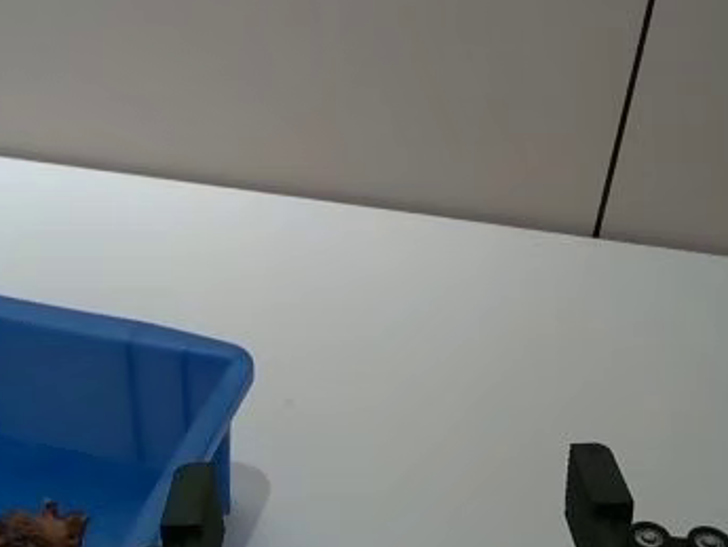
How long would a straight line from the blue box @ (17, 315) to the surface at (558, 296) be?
Best guess: 315 mm.
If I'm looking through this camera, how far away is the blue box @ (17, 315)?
About 340 mm from the camera.
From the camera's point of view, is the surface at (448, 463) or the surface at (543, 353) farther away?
the surface at (543, 353)
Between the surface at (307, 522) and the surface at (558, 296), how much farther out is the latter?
Roughly 159 mm.
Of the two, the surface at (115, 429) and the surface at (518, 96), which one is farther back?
That's the surface at (518, 96).
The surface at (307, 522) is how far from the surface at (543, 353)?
Approximately 178 mm.
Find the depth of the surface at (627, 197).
575 mm, roughly.
